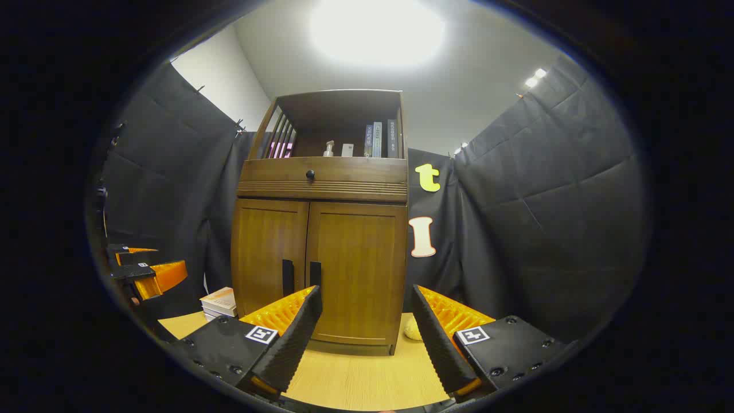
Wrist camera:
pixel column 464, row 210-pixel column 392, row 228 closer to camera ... Pixel column 392, row 228
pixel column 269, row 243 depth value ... 0.477 meters
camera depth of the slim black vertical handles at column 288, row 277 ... 0.429 meters
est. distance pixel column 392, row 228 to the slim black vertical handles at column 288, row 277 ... 0.317 meters
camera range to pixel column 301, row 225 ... 0.489 meters
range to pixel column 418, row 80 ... 1.512 meters
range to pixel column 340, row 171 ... 0.523 meters
